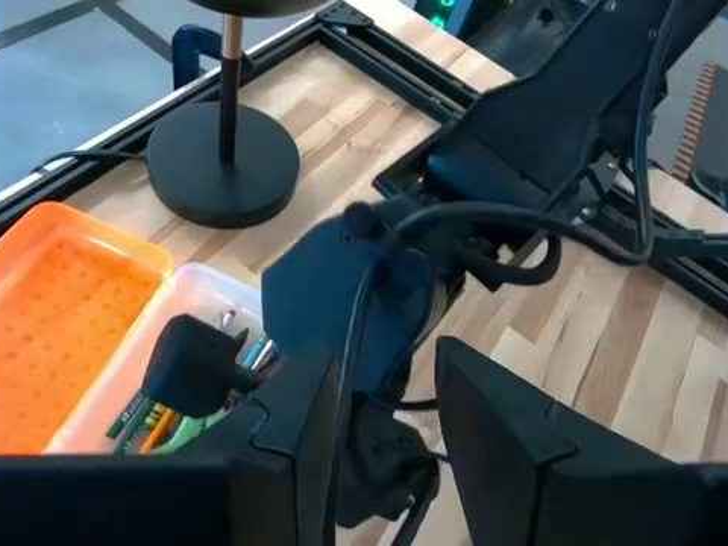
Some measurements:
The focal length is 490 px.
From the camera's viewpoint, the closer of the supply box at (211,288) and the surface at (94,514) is the surface at (94,514).
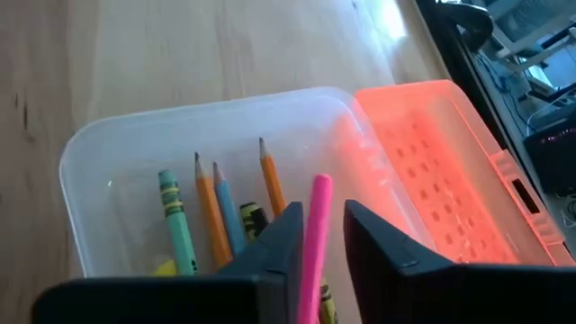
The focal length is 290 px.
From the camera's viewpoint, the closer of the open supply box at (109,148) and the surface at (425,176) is the open supply box at (109,148).
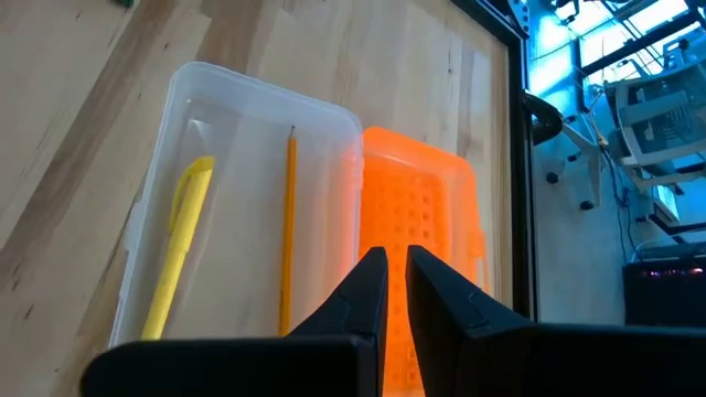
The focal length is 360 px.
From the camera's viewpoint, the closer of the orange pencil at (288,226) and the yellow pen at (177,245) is the yellow pen.
